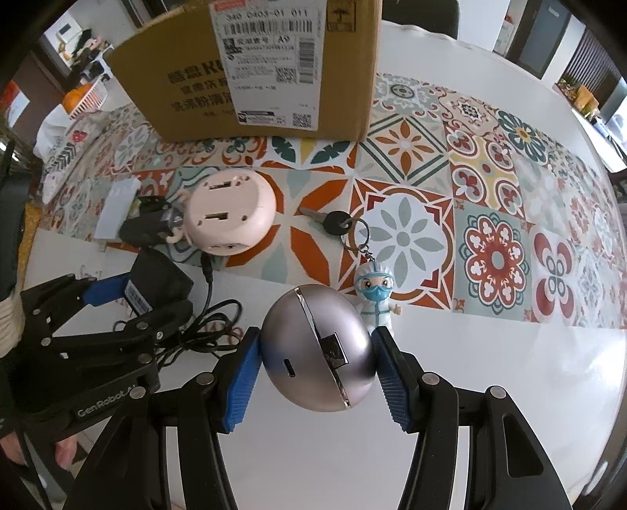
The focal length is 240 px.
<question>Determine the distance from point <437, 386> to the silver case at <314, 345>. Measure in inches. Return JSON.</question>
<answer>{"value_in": 2}</answer>
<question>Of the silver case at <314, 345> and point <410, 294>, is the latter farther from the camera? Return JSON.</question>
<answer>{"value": true}</answer>
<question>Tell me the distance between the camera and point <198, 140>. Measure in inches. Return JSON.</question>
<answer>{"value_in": 9}</answer>
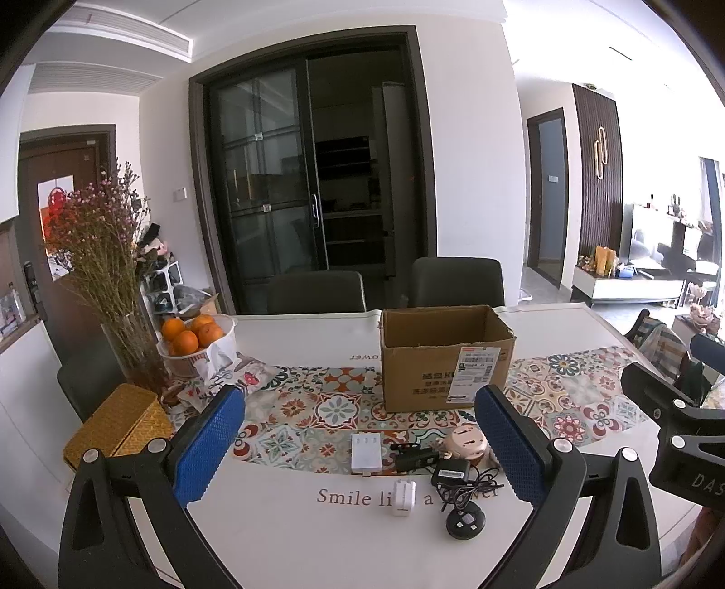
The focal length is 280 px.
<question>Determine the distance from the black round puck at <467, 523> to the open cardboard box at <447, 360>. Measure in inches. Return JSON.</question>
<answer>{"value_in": 11}</answer>
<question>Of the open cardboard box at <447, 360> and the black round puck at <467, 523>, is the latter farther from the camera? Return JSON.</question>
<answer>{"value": false}</answer>
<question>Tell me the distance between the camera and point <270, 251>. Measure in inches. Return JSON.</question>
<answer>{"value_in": 74}</answer>
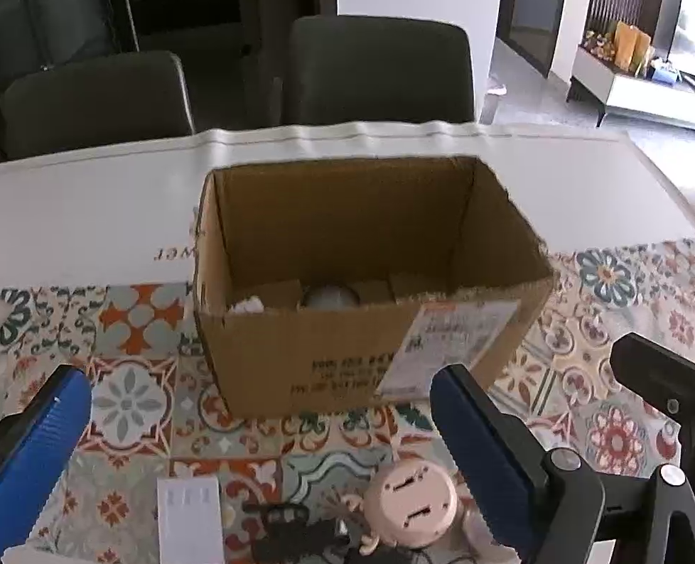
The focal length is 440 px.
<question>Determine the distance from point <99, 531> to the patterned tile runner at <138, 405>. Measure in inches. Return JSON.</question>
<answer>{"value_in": 5}</answer>
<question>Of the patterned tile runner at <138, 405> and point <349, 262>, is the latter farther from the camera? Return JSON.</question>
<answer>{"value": true}</answer>
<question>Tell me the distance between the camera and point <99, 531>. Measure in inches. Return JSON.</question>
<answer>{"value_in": 11}</answer>
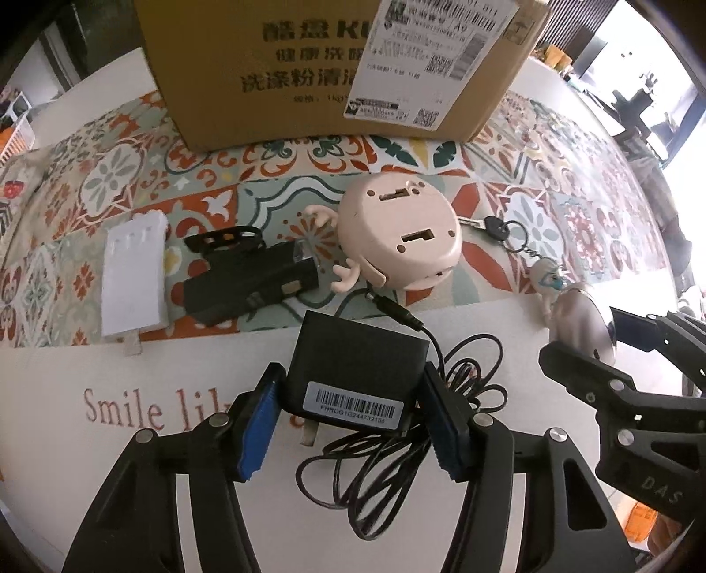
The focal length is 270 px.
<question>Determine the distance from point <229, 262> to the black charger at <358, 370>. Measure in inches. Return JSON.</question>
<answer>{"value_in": 3}</answer>
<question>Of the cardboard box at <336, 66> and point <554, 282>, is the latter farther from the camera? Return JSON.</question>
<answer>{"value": true}</answer>
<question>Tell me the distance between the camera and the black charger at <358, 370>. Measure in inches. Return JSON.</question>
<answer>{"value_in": 4}</answer>
